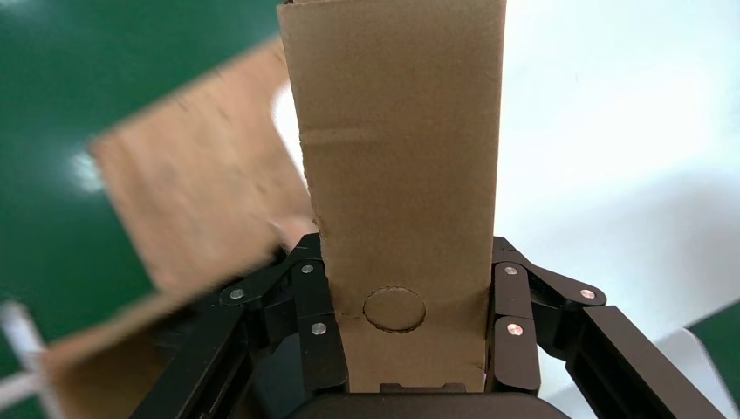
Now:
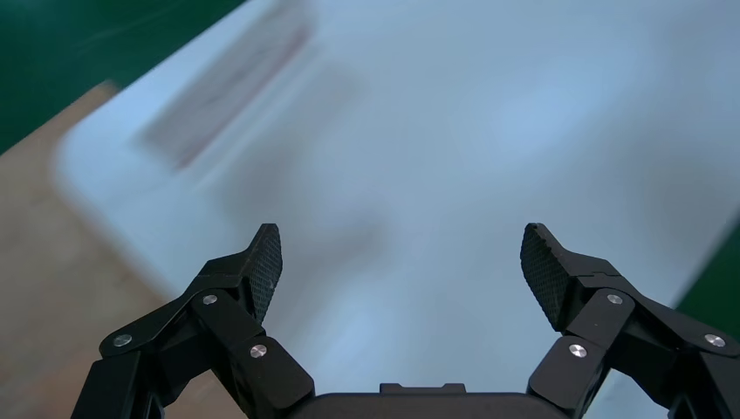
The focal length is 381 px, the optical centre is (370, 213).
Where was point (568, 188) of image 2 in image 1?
[642, 220]
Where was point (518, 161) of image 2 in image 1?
[606, 187]
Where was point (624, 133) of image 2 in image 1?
[716, 192]
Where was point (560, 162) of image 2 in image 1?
[643, 199]
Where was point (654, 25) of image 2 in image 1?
out of view
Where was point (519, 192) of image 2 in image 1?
[598, 210]
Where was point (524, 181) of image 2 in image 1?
[605, 203]
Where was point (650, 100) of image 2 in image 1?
out of view
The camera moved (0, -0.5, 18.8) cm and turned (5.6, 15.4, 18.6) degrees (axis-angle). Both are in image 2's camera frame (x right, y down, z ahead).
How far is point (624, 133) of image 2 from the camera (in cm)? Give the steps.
Match in image 1: (716, 192)
Lens distortion: small
Corrected for the turn = (716, 192) rotated by (-5.6, -15.4, -18.6) degrees = (548, 154)
Parallax in x = 548 - 624 = -76 px
Pixels from centre = 548 - 370 = 178 px
Depth = (focal length * move right - pixels from centre * move ahead) / parallax = (381 * 0 - 178 * 18.8) / (-76) = (0 - 3346.4) / (-76) = -3346.4 / (-76) = 44.0 cm
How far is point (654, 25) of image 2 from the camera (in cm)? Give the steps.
Match in image 1: out of view, so can't triangulate
Depth by eye: about 46.4 cm
